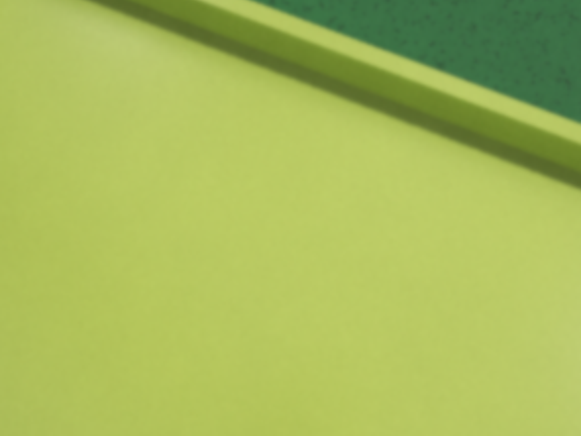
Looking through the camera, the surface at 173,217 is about sixteen centimetres away.
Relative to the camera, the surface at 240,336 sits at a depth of fifteen centimetres.
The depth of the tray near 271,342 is fifteen centimetres.
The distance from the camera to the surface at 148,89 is seventeen centimetres.
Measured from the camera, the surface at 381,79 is sixteen centimetres away.
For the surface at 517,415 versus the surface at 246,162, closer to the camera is the surface at 517,415.
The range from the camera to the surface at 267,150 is sixteen centimetres.
